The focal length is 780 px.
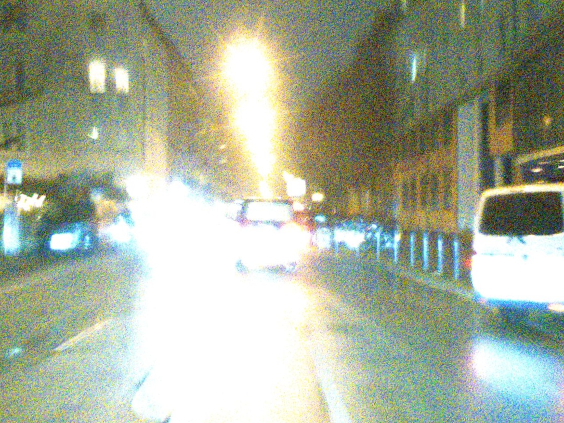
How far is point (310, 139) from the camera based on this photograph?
3612 centimetres

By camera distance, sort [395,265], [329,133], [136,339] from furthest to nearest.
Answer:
[329,133]
[395,265]
[136,339]

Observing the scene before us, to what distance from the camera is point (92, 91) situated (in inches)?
1963

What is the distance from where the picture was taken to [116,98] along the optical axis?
50.2m

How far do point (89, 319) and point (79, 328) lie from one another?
0.90 metres

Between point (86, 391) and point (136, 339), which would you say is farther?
point (136, 339)

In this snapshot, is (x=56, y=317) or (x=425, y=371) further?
(x=56, y=317)

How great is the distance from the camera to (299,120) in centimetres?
3581

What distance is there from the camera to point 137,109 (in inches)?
2011

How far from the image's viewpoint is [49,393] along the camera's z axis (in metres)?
6.58

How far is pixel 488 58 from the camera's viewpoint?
38031 mm

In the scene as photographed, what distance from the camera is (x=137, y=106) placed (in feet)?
168

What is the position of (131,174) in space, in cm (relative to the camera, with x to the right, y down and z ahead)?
(-993, -235, 5128)

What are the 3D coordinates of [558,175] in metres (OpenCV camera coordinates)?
(3.97, -0.49, 11.24)

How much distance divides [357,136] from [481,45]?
9018 millimetres

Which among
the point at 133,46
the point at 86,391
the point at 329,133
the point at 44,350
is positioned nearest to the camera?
the point at 86,391

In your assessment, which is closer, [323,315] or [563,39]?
[323,315]

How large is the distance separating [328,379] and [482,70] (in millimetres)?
34596

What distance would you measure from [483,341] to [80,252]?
16.9 metres

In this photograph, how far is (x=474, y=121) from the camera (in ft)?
144

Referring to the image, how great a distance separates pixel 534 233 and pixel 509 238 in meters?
0.38

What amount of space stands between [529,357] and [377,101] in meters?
34.5

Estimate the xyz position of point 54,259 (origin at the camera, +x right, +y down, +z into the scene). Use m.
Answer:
(-6.98, 1.42, 23.76)
